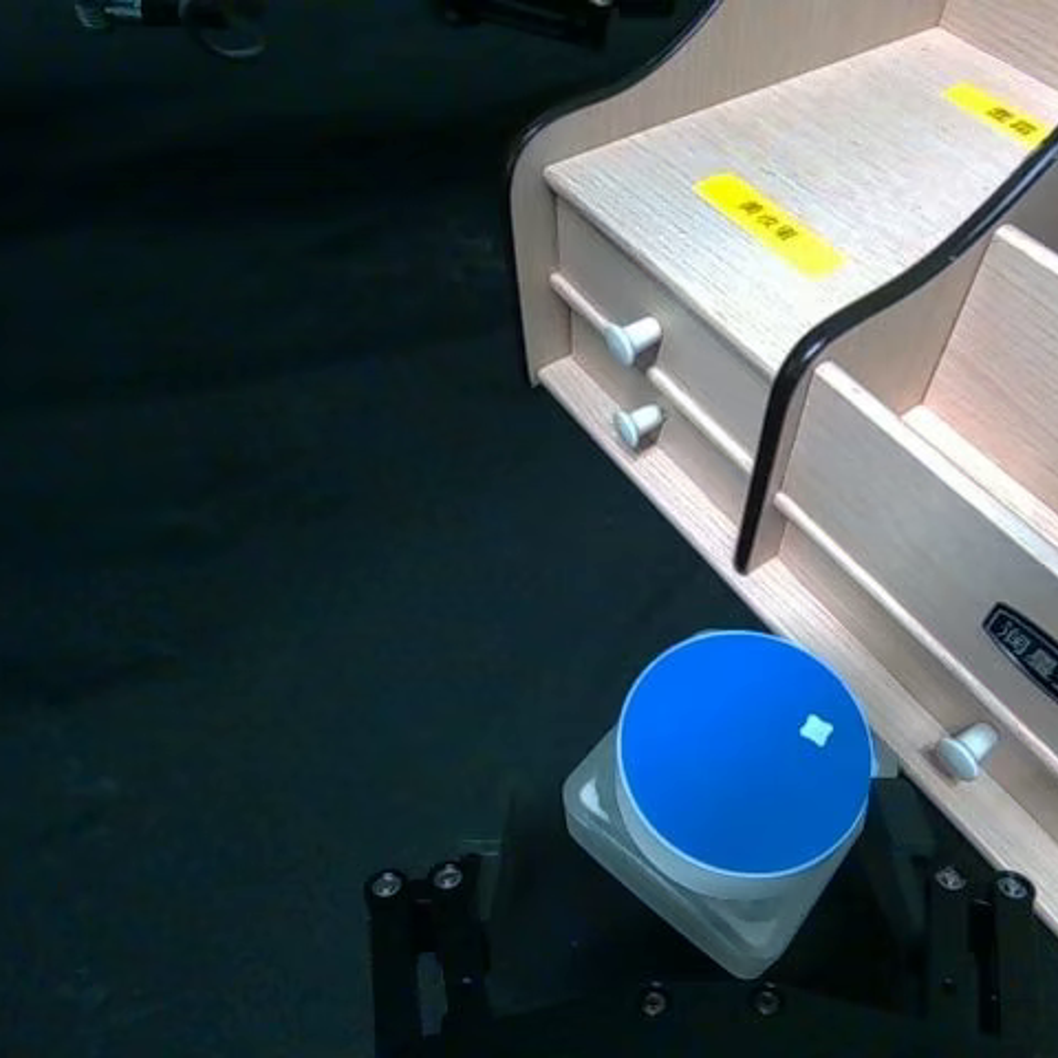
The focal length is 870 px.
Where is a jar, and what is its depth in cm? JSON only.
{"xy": [743, 796], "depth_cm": 17.6}
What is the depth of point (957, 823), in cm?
22.3
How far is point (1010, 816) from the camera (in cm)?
22.1
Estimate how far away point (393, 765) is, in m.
0.231
